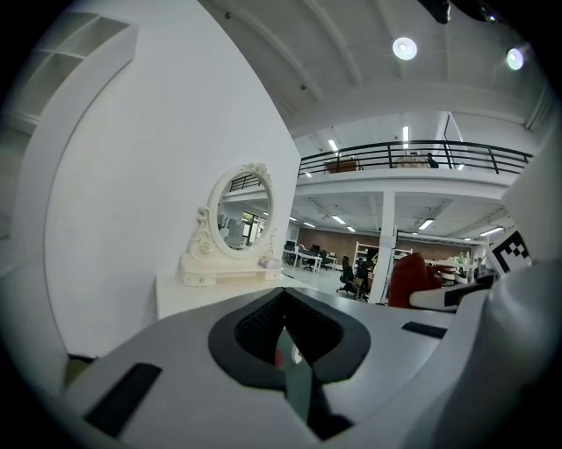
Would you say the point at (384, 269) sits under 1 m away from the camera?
No.
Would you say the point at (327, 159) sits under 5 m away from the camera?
Yes.
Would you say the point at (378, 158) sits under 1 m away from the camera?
No.
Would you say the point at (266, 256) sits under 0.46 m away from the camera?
No.
